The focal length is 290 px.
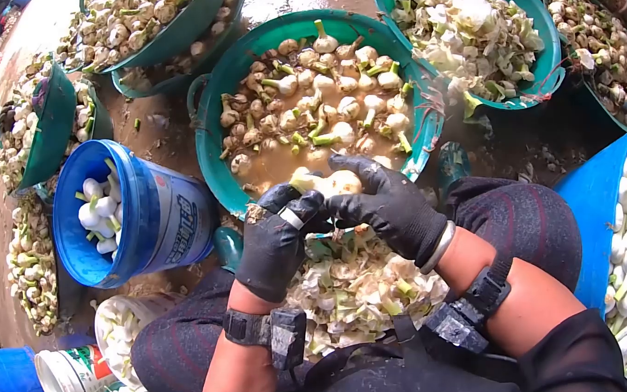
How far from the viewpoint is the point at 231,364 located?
0.852 ft

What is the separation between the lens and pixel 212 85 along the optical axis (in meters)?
0.660

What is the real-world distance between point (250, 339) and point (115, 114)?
1.179 metres

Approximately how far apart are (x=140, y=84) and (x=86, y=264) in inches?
22.73

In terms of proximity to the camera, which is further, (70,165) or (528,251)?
(70,165)

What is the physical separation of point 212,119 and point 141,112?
511mm

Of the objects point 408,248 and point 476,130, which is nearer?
point 408,248

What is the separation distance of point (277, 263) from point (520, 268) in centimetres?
24.4

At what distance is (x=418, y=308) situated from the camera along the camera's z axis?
0.535 meters

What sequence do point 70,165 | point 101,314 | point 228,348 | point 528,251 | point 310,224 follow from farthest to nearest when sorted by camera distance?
point 101,314 → point 70,165 → point 310,224 → point 228,348 → point 528,251

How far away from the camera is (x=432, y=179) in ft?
2.275

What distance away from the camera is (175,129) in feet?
2.878

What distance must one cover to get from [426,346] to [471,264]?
0.584ft

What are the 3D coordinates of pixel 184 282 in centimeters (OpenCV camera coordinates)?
(-40.0, 27.4, 79.6)

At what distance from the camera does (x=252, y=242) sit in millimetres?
289

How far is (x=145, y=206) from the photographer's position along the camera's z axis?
0.462 meters

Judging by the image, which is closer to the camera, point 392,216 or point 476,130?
point 392,216

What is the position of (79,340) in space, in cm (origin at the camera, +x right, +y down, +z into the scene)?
(-111.0, 70.1, 88.2)

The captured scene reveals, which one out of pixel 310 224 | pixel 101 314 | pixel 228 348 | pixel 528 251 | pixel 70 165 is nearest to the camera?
pixel 528 251

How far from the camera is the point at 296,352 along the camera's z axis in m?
0.265

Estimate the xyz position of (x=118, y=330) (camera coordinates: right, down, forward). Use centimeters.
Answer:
(-50.0, 35.2, 54.8)

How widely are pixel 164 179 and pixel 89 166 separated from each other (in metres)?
0.224

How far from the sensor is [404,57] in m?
0.590
